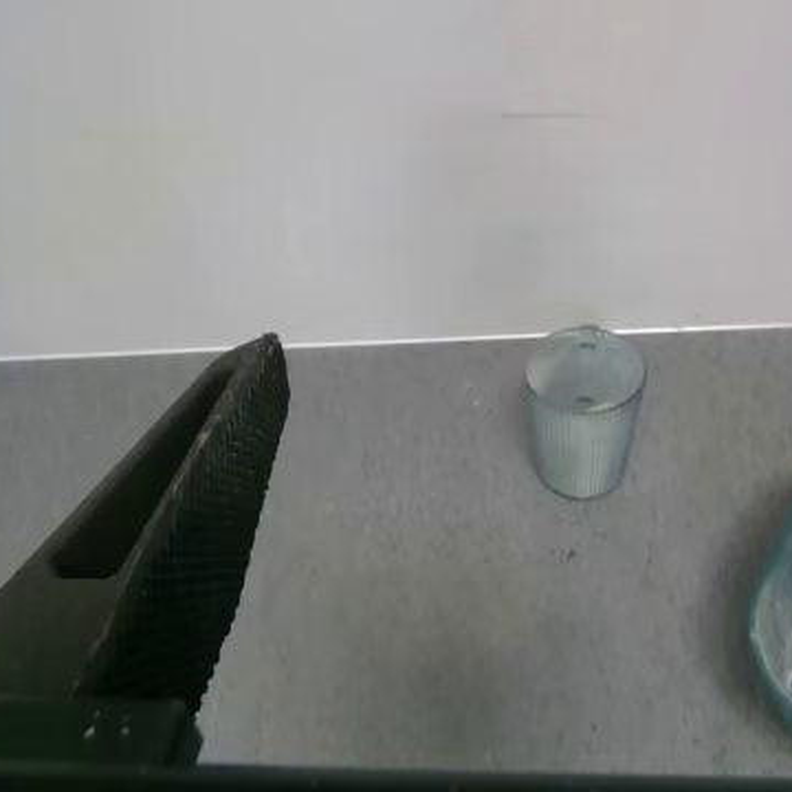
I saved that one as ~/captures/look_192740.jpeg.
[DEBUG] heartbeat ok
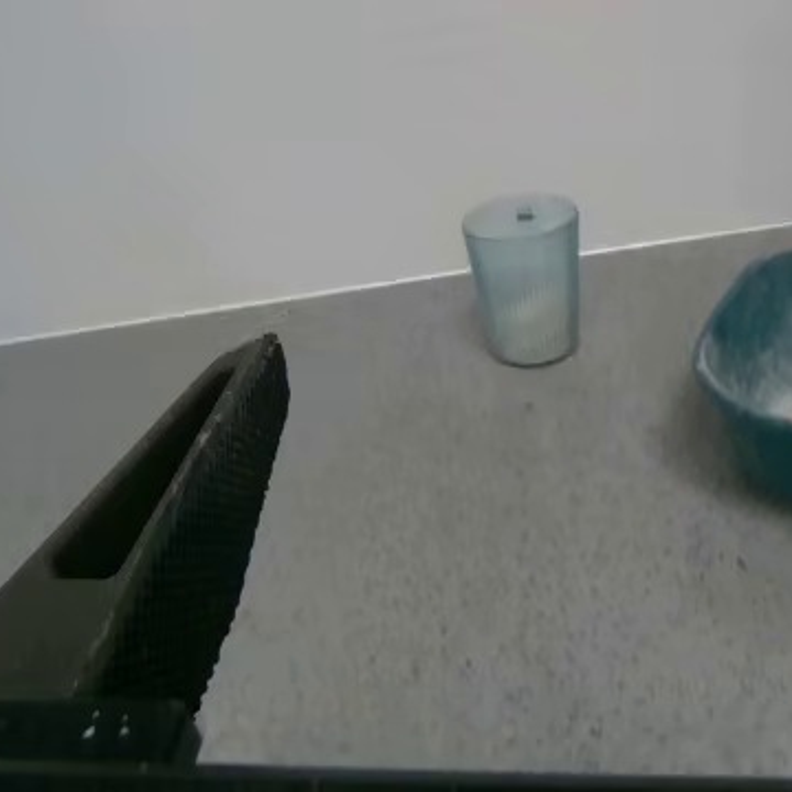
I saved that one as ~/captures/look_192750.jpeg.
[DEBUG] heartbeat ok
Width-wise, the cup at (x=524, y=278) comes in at 75 mm.
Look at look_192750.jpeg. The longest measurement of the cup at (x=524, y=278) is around 134 mm.
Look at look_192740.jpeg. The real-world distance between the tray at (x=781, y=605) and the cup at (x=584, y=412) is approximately 169 mm.
